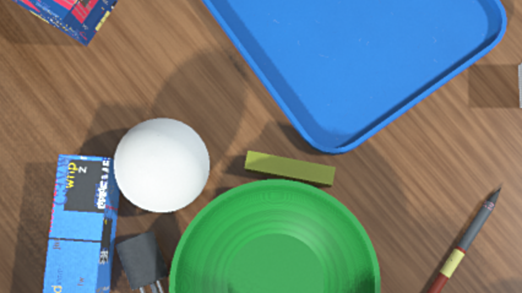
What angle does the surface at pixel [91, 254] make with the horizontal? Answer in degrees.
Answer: ~1°
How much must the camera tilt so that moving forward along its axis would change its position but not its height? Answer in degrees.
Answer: ~81°
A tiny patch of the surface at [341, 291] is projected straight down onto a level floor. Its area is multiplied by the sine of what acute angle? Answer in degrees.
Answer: ~50°
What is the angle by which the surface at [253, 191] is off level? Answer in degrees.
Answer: ~61°
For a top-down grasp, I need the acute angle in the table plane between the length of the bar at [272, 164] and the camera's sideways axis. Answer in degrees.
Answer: ~11°
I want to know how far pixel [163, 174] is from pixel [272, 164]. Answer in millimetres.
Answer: ~84 millimetres
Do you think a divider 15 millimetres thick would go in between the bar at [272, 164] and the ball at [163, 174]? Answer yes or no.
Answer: yes
